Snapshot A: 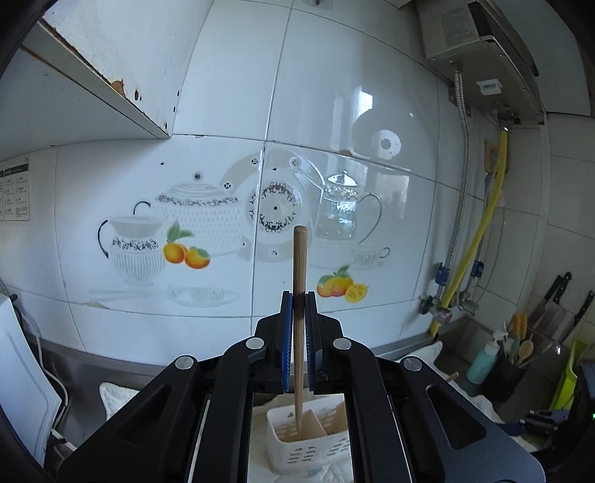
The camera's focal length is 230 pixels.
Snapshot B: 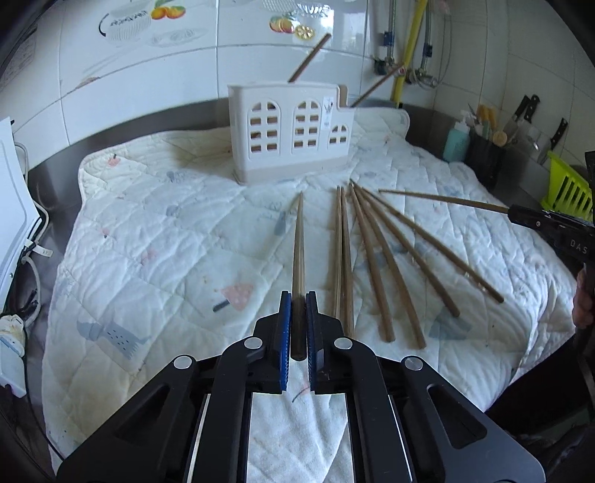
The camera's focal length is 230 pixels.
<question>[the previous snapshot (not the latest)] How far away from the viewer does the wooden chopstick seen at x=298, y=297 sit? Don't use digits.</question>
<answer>Twelve centimetres</answer>
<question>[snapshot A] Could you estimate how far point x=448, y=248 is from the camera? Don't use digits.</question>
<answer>Forty centimetres</answer>
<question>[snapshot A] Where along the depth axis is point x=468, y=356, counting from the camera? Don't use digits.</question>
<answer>Fifty centimetres</answer>
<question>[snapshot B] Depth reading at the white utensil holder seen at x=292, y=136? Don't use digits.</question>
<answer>Twenty-nine centimetres</answer>
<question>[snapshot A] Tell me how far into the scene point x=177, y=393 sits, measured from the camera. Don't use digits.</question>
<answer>Five centimetres</answer>
